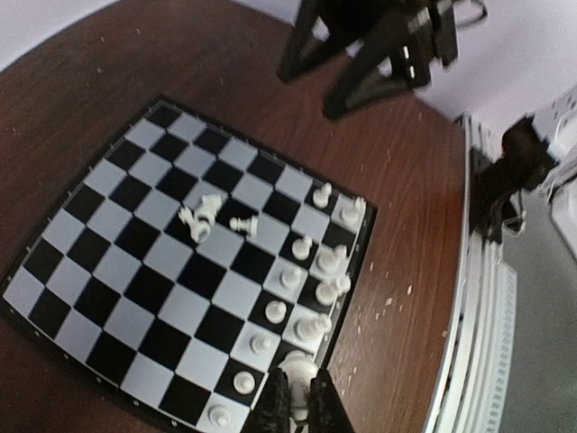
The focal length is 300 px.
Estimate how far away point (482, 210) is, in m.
0.411
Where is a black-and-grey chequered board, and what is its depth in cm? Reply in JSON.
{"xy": [155, 311], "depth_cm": 21.0}
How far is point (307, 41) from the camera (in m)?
0.187
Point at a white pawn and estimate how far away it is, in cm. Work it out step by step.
Location: (301, 245)
Endpoints: (298, 259), (304, 238)
Size in the image = √((304 − 298)² + (259 − 238)²) = 22 px
Actual size ≈ 2.0 cm
Depth = focal length × actual size / size in the image = 300 × 2.0 / 22 = 27.3 cm
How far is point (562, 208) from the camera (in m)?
0.514
